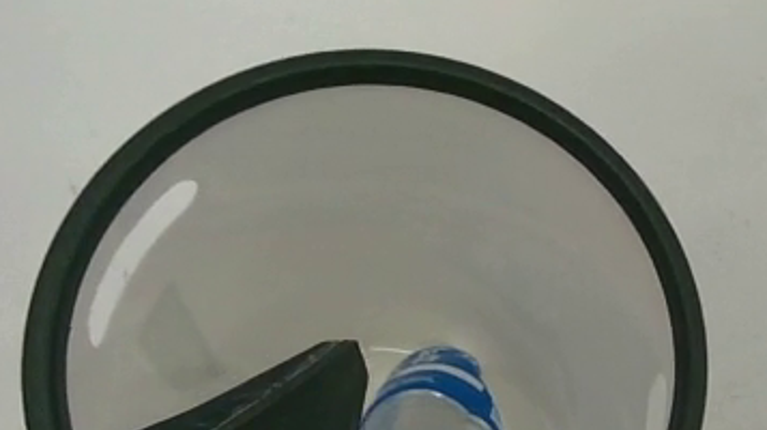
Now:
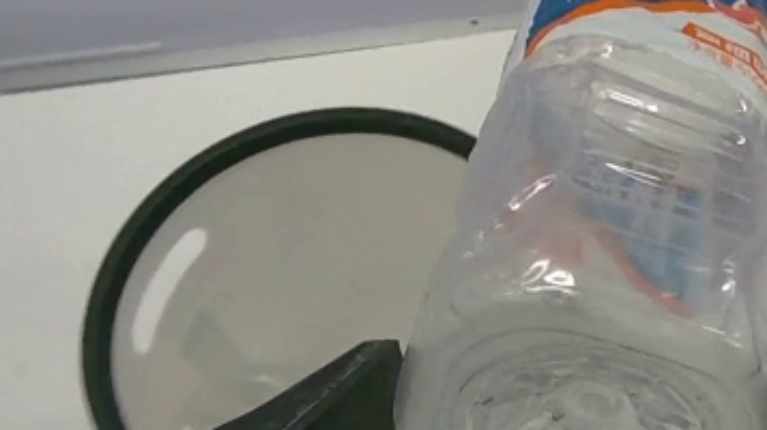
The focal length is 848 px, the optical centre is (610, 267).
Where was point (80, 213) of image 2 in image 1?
out of view
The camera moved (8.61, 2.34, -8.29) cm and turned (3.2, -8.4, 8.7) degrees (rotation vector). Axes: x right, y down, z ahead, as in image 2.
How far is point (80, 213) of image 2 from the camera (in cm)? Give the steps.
In image 1: out of view, so can't triangulate
Depth by eye ≈ 62.5 cm
